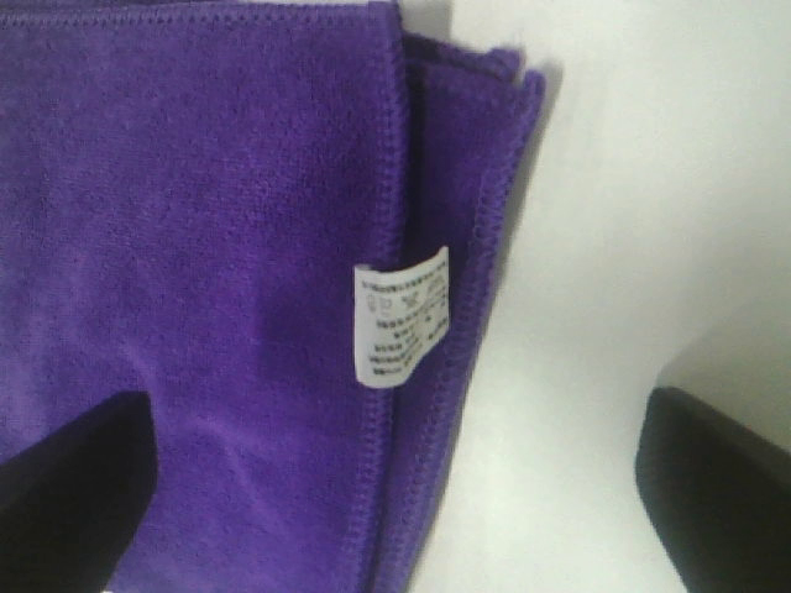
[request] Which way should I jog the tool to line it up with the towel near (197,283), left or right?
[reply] Left, that's it.
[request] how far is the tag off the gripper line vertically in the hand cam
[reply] A correction of 0.018 metres up.
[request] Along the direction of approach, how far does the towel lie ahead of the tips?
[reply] The towel: 0.051 metres.
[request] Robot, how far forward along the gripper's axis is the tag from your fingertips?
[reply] 0.014 metres or so.
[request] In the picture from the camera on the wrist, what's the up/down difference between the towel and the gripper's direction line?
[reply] Looks like 0.012 metres up.
